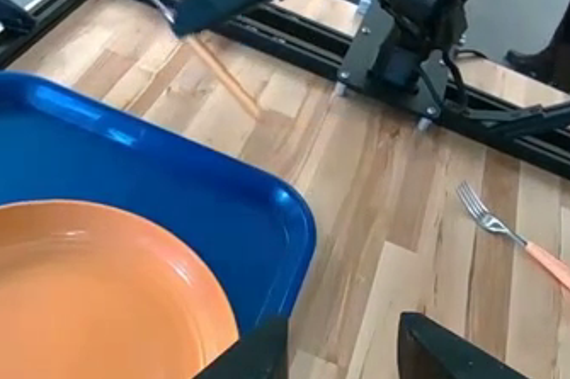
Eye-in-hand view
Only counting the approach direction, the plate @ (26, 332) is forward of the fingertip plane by 24.7 centimetres.
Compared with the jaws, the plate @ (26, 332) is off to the left.
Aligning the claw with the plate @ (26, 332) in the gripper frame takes 20.6 centimetres left and 13.6 centimetres down.
